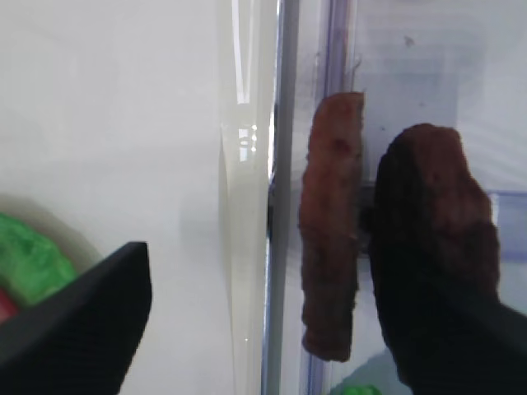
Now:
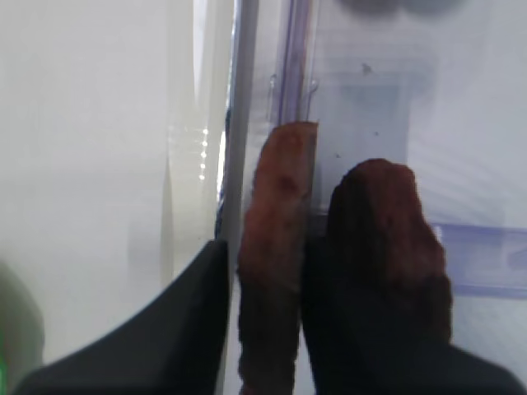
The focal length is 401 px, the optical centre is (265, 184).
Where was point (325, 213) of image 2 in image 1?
[373, 184]
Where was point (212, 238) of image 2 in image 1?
[265, 212]
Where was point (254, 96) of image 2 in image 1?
[299, 76]
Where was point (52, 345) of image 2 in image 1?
hidden
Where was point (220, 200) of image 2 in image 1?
[272, 173]
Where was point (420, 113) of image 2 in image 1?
[466, 81]
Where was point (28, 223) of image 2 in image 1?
[103, 204]
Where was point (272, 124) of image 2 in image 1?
[317, 100]
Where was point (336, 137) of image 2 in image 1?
[381, 111]
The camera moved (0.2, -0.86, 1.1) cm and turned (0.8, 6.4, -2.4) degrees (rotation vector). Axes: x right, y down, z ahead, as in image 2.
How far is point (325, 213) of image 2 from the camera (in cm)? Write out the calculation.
Match in image 1: (373, 184)
Lens distortion: small
Without the rotation = (373, 184) rotated by (-0.8, -6.4, 2.4) degrees = (326, 193)
Disparity in y = 193 - 213 = -20 px
Pixels from centre = 193 - 184 = 9 px
Depth = (focal length × move down - pixels from centre × move ahead) / disparity = (401 × (-0.86) - 9 × 1.1) / (-20) = (-344.86 - 9.9) / (-20) = -354.76 / (-20) = 17.7 cm
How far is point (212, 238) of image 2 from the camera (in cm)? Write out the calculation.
Match in image 1: (265, 212)
Lens distortion: small
Without the rotation = (265, 212) rotated by (-0.8, -6.4, 2.4) degrees = (219, 217)
Disparity in y = 217 - 238 = -21 px
Pixels from centre = 217 - 184 = 33 px
Depth = (focal length × move down - pixels from centre × move ahead) / disparity = (401 × (-0.86) - 33 × 1.1) / (-21) = (-344.86 - 36.3) / (-21) = -381.16 / (-21) = 18.2 cm
